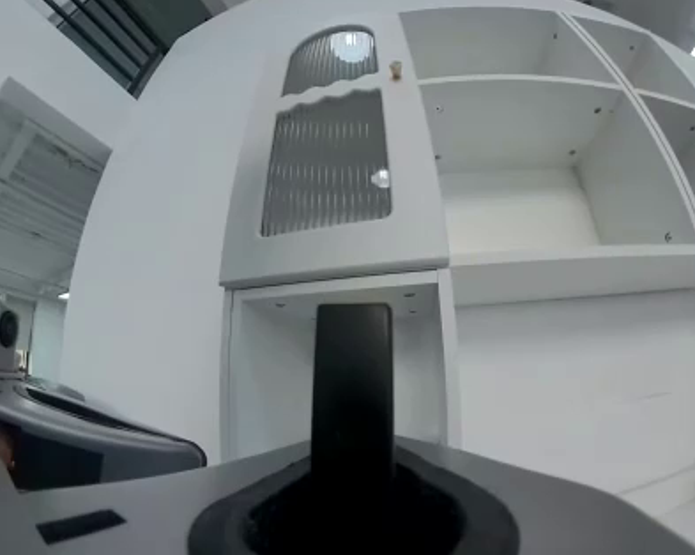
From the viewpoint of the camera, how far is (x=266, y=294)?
0.345m

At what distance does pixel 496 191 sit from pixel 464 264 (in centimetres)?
37.9

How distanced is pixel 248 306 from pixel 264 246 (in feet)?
0.288

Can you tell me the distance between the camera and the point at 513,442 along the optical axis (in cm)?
39.5

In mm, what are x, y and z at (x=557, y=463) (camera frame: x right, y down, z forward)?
(405, 356, 355)

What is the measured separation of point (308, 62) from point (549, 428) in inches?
33.83

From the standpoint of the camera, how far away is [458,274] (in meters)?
0.312

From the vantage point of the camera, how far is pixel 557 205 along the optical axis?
1.626ft

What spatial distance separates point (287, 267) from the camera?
1.071 feet

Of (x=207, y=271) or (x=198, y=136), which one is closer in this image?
(x=207, y=271)

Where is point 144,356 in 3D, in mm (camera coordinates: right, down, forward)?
(-645, 233, 717)

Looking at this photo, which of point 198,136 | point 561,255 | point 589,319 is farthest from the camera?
point 198,136

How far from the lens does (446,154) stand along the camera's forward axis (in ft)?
1.739

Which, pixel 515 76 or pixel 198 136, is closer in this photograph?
pixel 515 76

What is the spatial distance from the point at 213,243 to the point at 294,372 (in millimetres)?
496

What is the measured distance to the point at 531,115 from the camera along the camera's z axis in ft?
1.323

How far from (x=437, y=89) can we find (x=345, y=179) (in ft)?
0.792

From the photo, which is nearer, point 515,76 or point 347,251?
point 347,251

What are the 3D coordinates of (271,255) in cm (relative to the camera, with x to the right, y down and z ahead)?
(-9.7, -2.9, 33.9)

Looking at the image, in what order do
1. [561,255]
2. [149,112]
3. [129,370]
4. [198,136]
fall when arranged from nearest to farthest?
1. [561,255]
2. [129,370]
3. [198,136]
4. [149,112]

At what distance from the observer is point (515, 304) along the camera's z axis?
47.2cm

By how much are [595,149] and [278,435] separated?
82.7 cm

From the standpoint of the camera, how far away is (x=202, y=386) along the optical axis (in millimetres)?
622
